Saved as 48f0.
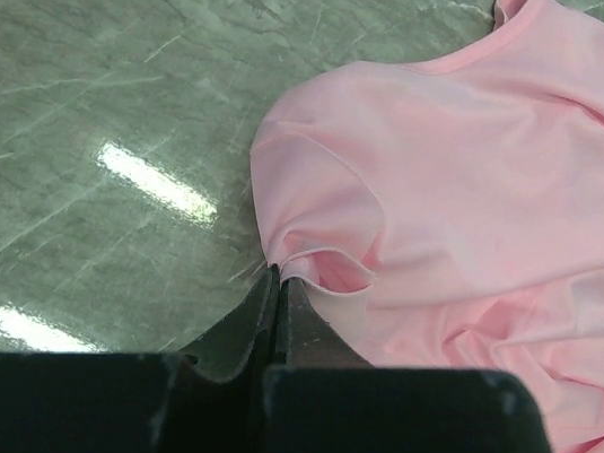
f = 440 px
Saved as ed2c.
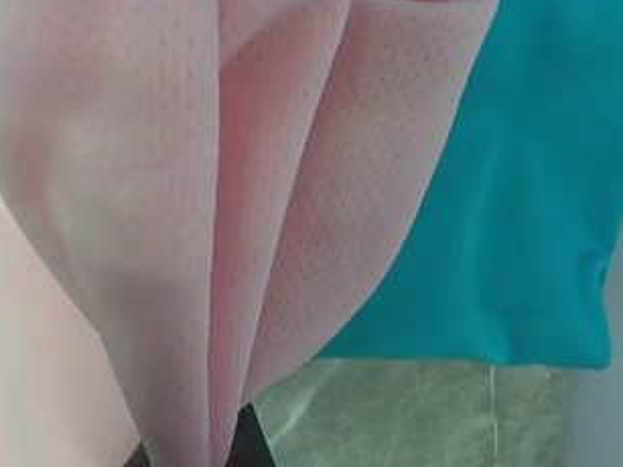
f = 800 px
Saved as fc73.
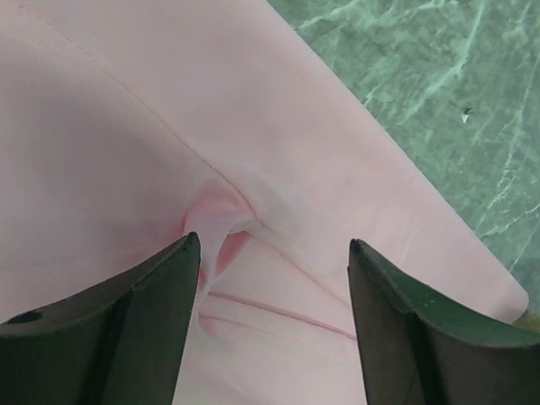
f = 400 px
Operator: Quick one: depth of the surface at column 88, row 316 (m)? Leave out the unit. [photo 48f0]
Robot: 0.269
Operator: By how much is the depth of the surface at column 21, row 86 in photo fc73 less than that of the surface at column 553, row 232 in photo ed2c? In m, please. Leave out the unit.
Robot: 0.155
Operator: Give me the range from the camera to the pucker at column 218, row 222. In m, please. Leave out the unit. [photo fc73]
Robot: 0.206
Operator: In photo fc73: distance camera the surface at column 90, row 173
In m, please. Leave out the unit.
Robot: 0.177
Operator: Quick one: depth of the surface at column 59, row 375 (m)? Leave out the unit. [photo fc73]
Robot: 0.063
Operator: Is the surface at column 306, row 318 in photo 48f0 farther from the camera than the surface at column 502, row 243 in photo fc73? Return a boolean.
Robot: False
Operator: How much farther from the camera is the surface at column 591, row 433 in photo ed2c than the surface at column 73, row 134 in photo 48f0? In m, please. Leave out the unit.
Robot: 0.164
